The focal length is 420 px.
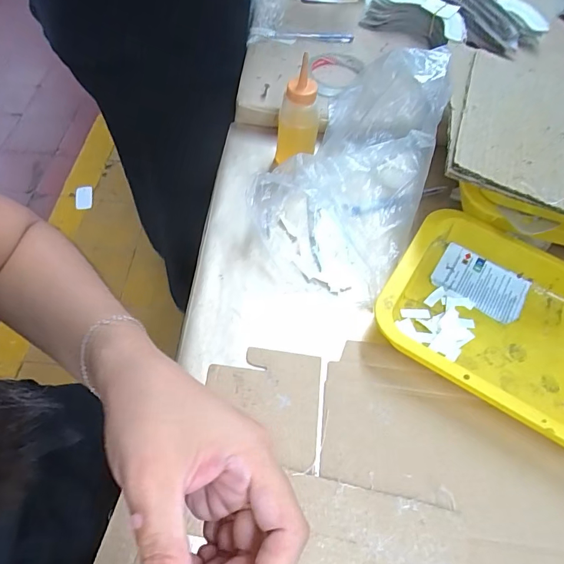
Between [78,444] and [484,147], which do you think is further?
[484,147]

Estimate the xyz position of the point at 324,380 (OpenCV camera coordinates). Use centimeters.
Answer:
(4.2, 9.6, 41.0)

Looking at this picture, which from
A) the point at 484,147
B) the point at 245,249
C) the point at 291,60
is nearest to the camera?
the point at 484,147

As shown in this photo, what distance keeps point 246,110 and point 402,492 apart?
1.618 ft

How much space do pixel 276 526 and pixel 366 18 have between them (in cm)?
77.1

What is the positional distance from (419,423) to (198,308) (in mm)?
244

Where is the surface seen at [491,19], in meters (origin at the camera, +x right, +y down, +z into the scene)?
(0.340, -0.426, 0.682)

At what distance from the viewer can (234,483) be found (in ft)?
0.57

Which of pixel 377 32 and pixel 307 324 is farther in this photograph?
pixel 377 32

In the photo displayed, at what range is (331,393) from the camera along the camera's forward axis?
0.40 meters

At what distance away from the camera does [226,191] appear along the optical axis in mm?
528

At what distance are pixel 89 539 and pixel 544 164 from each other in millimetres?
564

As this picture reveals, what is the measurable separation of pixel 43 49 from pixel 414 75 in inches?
91.61

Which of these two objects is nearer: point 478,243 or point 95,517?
point 95,517

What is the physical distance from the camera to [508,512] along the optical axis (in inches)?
13.97

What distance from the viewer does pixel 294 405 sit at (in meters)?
0.39

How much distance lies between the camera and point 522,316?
460mm

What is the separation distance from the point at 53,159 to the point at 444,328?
1.44 metres

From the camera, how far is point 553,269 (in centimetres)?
46.4

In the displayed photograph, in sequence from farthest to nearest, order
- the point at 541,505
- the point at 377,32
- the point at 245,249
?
the point at 377,32 → the point at 245,249 → the point at 541,505

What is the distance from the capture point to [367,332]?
44.0 cm

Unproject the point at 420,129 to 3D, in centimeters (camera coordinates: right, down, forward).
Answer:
(15.7, -17.3, 47.6)

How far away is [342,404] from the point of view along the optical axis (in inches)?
15.64
